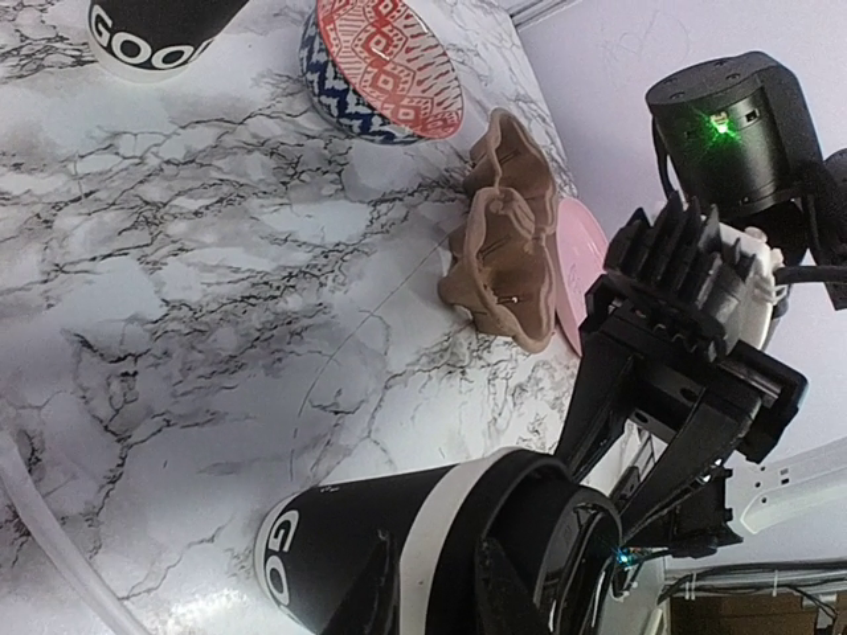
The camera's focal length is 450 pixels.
What's the lateral misalignment of the cup at (146, 40) relative to the jaws?
A: left 12.0 centimeters
B: right 12.0 centimeters
=> A
What lateral offset do the fingertips have to make up to be aligned with the patterned bowl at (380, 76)?
A: right 3.7 centimeters
B: left 3.7 centimeters
=> B
How far past the fingertips, in the pointing direction, is the patterned bowl?
A: 25.4 centimeters
B: 44.9 centimeters
C: 79.3 centimeters
D: 14.4 centimeters
=> A
How far is the cup at (146, 40) from where the picture was taken?
A: 18.6 centimeters
B: 9.5 centimeters
C: 26.2 centimeters
D: 13.3 centimeters
=> D
